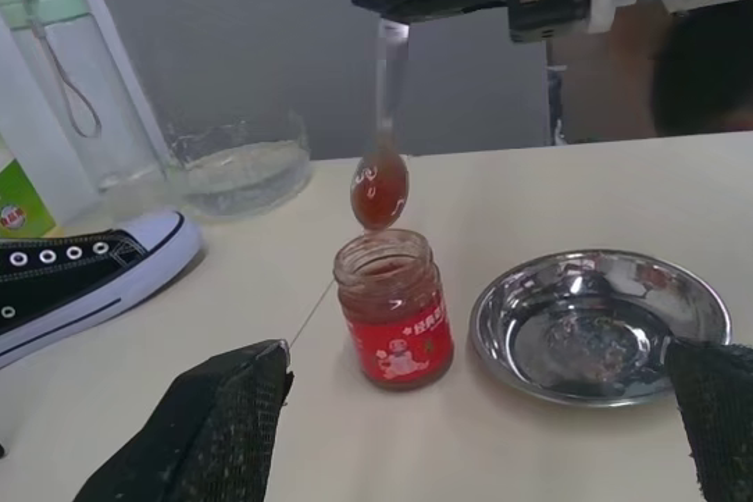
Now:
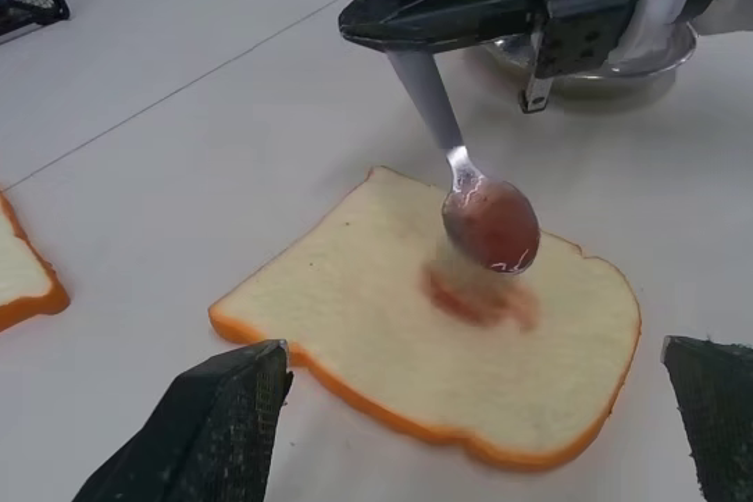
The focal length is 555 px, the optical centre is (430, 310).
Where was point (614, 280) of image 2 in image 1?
out of view
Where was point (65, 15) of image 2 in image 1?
out of view
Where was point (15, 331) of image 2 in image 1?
out of view
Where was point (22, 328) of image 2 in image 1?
out of view
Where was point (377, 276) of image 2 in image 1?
out of view
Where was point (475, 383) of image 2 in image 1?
out of view
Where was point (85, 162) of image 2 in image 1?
out of view
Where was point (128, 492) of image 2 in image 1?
on the gripper
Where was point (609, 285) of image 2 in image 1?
out of view
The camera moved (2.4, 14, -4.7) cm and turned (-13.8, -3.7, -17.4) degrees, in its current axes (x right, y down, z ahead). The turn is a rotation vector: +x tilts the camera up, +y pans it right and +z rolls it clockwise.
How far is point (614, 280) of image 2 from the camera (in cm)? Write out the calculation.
Same point in image 1: out of view, so can't triangulate
Depth ≈ 20.8 cm
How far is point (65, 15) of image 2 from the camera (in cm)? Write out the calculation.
Same point in image 1: out of view, so can't triangulate
Depth ≈ 39.7 cm
